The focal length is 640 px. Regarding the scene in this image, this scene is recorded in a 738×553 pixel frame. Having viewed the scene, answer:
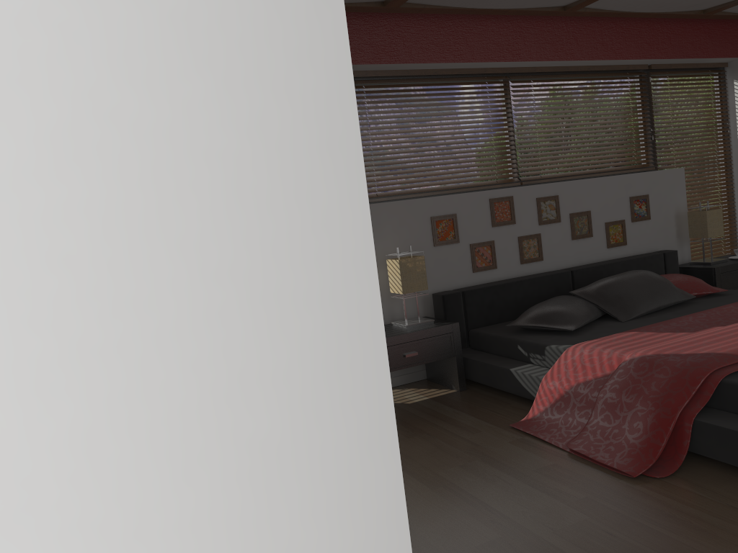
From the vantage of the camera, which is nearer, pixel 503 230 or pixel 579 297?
pixel 579 297

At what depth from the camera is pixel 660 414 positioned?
2563 mm

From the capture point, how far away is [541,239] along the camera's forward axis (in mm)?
4661

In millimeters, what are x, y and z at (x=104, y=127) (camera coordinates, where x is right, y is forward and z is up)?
(-160, 388, 90)

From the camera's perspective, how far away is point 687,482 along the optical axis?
2.38 metres

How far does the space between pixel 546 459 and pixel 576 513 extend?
0.48 m

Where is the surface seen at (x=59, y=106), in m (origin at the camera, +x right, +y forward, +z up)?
(-0.18, 0.38, 0.10)

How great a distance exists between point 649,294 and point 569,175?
1429 mm

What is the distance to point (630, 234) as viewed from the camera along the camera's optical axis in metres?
5.03

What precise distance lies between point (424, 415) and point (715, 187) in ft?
13.1

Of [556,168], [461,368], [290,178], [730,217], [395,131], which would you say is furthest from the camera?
[730,217]

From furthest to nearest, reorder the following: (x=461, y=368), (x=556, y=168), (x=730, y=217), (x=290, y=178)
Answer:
(x=730, y=217), (x=556, y=168), (x=461, y=368), (x=290, y=178)

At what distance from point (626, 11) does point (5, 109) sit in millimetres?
5104

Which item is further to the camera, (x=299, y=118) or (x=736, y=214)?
(x=736, y=214)

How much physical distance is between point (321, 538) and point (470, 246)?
13.2ft

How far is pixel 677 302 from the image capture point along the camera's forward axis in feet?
13.3

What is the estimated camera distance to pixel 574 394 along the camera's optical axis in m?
3.03

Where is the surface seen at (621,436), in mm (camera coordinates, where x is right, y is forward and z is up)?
(1050, 2657, -667)

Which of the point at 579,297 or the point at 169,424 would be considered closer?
the point at 169,424

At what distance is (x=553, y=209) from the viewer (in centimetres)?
469

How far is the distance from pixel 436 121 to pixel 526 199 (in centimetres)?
86

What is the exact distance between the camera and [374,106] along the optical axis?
4389 mm

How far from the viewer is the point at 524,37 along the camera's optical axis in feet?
15.3
